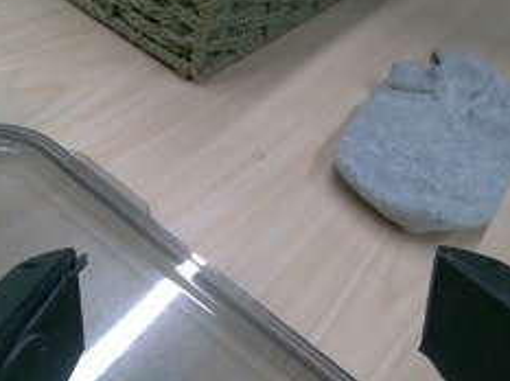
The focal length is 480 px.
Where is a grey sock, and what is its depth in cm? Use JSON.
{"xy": [434, 141], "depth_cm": 23.3}
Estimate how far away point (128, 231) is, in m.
0.17
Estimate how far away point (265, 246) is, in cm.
18.3
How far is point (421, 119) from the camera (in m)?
0.24
